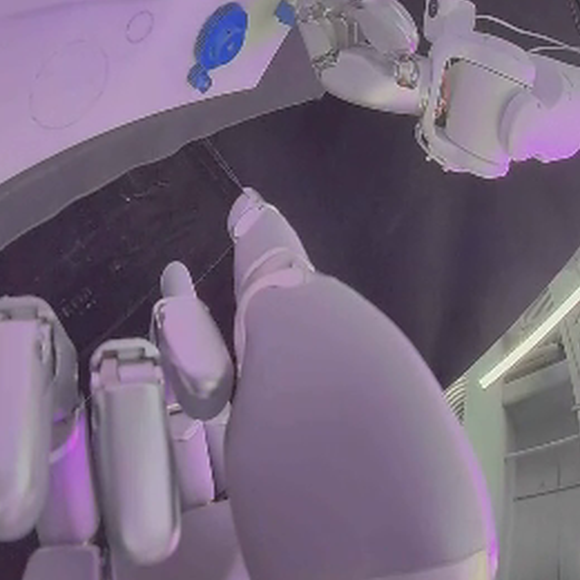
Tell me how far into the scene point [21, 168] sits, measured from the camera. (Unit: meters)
It's about 0.164 meters away.
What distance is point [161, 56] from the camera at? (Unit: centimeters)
Point [161, 56] sits about 22.0 centimeters away.
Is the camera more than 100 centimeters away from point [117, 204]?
no
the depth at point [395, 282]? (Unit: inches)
I'd say 41.5 inches.
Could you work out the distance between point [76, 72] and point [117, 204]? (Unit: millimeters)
They're about 643 millimeters apart.
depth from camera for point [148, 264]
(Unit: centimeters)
The camera is 73.9 centimeters from point [148, 264].
